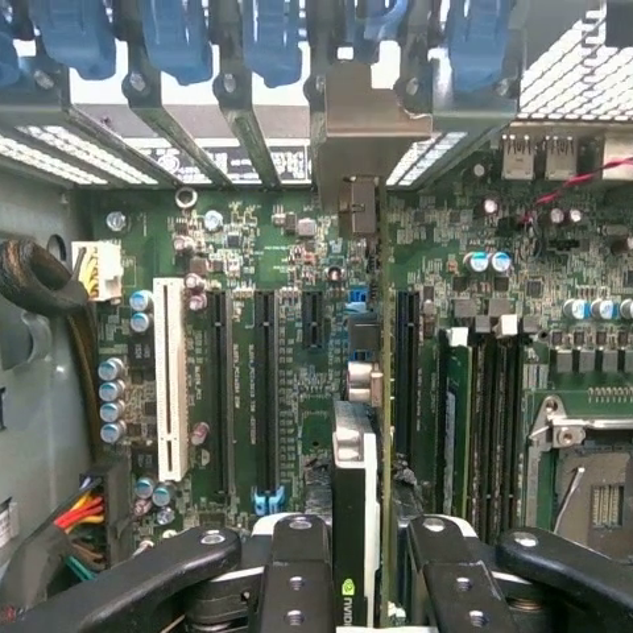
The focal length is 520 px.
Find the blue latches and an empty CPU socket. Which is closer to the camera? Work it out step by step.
Blue latches: at (176, 40), depth ≈ 10.1 cm
Empty CPU socket: at (602, 487), depth ≈ 23.9 cm
Compare the depths: 10.1 < 23.9
Closer: blue latches
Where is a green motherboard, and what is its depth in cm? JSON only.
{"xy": [543, 264], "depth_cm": 23.0}
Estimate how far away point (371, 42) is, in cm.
11.2
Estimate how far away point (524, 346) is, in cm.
22.9
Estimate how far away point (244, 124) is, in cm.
13.2
